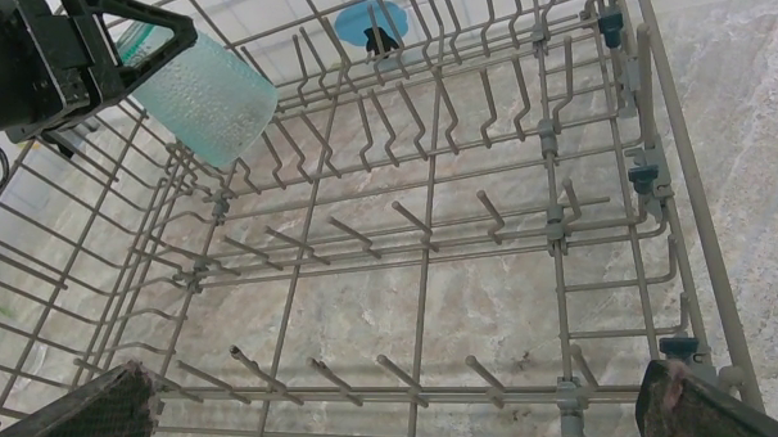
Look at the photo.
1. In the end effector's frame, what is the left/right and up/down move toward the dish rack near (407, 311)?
right 14 mm; down 160 mm
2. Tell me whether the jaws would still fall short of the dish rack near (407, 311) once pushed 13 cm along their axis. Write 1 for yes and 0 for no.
1
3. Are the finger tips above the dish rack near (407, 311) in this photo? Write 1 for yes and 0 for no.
0
